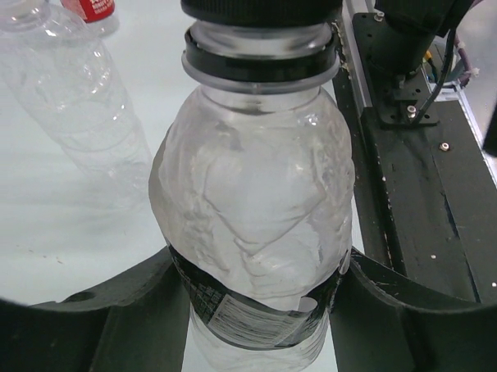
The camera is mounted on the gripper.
Which of right or left would make the claim 'the bottle at (59,71) isn't on the gripper's ___' a lie, judging by the camera view?
Answer:
Left
Suppose the black cap at (234,12) is pushed on its left side, camera view. Does it slide toward the bottle at (59,71)?
Answer:
No
A helper must lay a rope straight from the camera to one object. Which requires the longest rope, the black cap at (234,12) or the bottle at (59,71)?
Answer:
The bottle
